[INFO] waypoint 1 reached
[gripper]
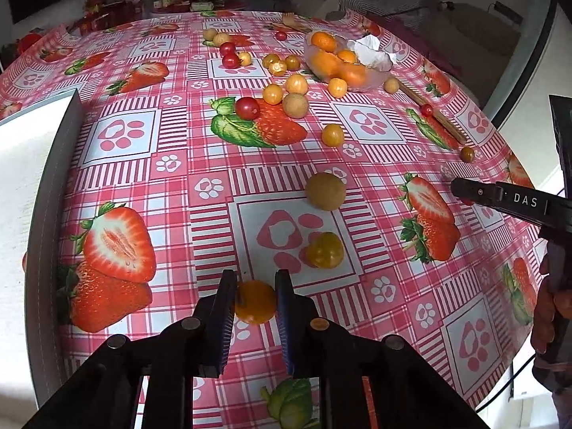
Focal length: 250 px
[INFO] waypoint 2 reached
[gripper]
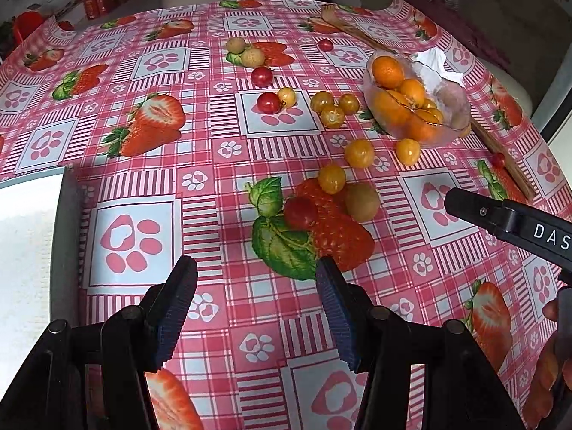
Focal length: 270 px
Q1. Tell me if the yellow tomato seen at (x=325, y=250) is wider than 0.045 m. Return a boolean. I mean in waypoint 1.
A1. false

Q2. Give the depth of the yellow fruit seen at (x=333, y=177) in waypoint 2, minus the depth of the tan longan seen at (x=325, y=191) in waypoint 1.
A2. 0.031 m

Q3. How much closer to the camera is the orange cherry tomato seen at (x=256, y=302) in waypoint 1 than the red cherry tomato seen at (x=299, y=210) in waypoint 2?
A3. 0.050 m

